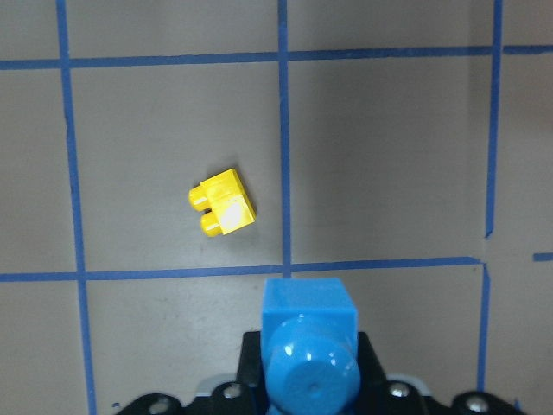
| distance from camera to point <302, 213> | 46 centimetres |
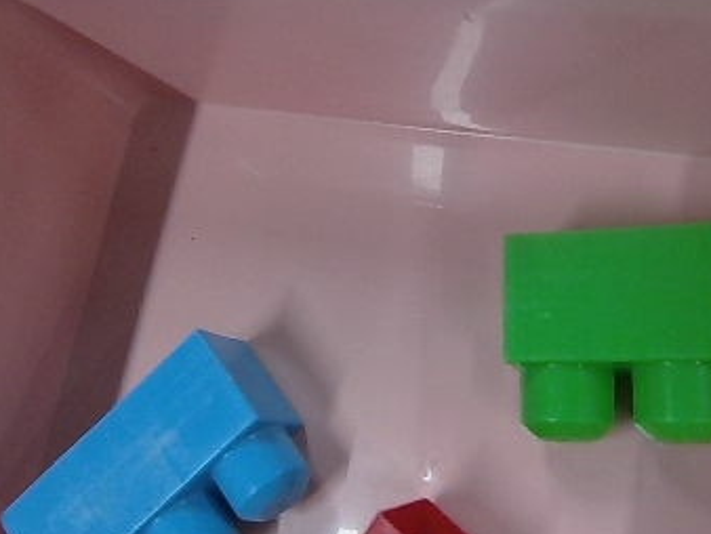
| distance from camera to point <95, 333> | 37 centimetres |
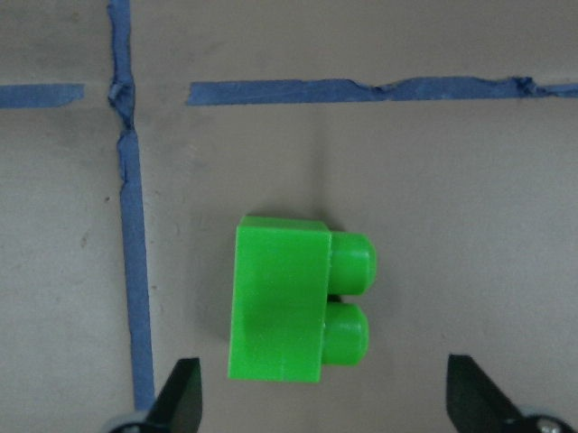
| distance from camera to point <539, 152> | 20 centimetres |
